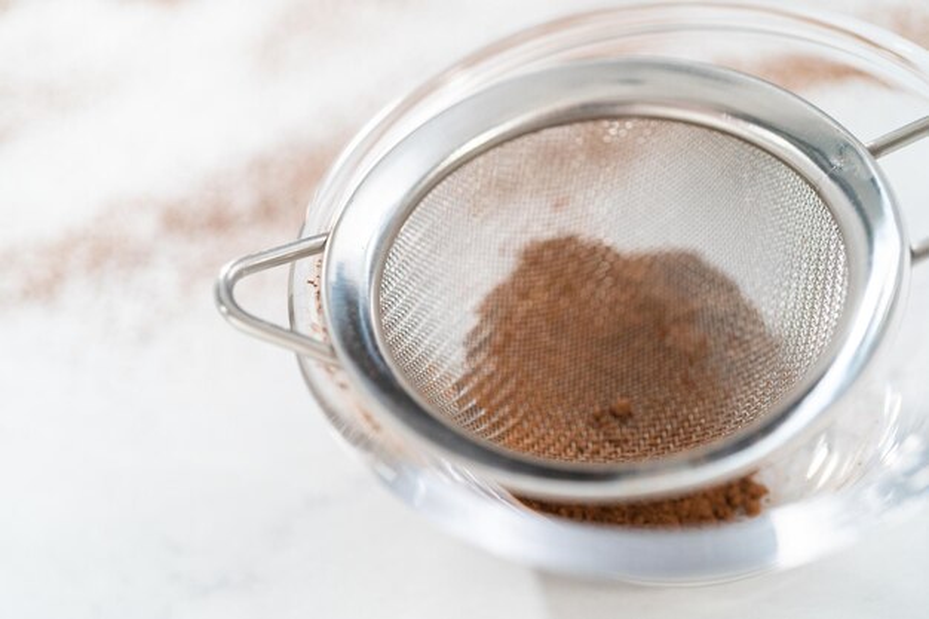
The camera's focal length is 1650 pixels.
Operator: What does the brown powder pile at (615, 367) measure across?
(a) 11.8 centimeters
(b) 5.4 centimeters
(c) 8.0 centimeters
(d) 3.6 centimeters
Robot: c
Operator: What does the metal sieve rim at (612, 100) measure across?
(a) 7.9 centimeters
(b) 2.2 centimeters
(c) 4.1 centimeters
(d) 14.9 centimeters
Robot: d
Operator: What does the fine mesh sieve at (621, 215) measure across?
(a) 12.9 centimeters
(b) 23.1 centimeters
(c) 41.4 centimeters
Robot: a
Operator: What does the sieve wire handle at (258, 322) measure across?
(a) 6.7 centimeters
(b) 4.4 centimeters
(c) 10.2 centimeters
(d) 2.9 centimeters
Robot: d
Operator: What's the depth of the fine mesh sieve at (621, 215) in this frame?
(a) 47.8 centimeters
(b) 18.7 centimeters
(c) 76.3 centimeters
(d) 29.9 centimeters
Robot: a
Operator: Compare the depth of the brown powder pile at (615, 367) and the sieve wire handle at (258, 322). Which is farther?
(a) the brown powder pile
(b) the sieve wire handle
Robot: a
